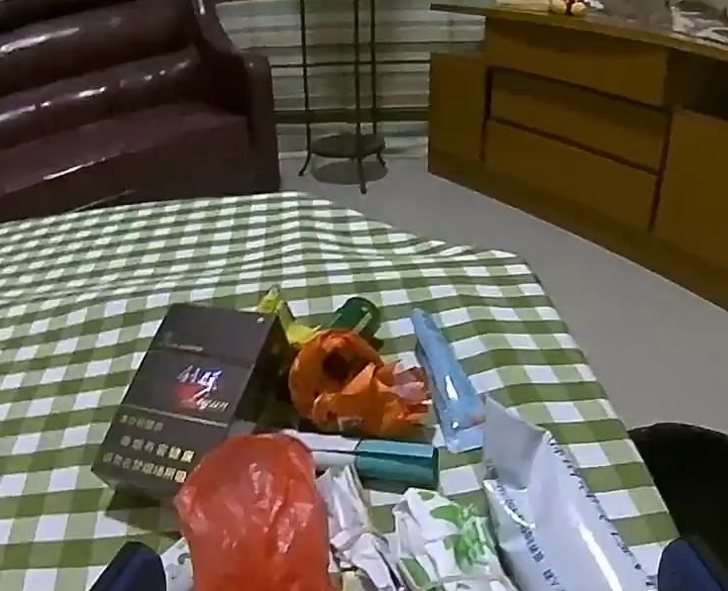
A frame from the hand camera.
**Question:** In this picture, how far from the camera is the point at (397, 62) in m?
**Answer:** 2.29

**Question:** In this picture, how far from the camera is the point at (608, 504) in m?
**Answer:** 0.21

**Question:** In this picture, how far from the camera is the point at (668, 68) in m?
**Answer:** 1.34

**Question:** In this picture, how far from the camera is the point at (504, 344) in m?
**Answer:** 0.31

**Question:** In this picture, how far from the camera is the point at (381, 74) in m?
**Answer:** 2.31

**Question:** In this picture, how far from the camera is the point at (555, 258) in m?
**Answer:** 1.68

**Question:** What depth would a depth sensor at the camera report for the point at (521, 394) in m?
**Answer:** 0.27

